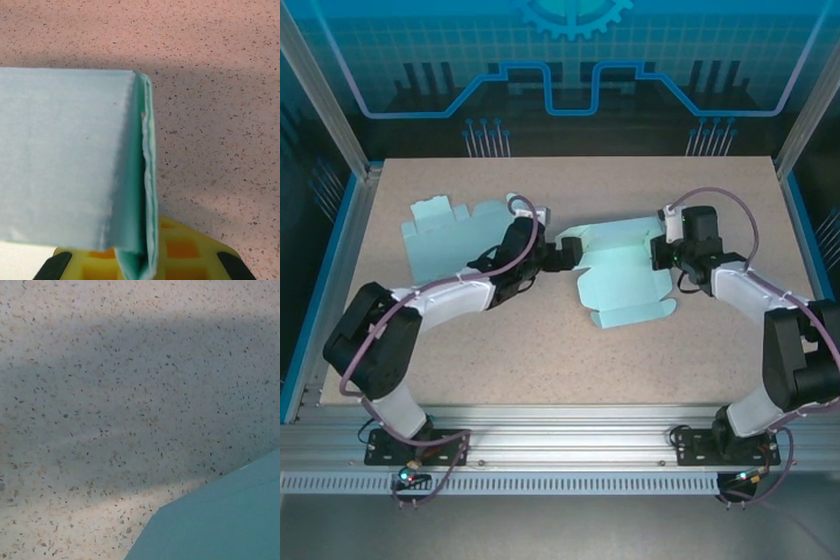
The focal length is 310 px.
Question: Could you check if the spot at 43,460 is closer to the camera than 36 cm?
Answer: Yes.

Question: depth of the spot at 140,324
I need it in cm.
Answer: About 28.2 cm.

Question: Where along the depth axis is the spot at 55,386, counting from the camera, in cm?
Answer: About 23.1 cm.

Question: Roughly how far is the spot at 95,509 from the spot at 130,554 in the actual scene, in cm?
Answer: About 3.5 cm.

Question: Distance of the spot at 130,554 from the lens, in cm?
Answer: About 19.6 cm.

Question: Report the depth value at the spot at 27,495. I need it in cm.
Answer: About 19.8 cm.

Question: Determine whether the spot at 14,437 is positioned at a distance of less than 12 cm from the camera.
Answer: No.

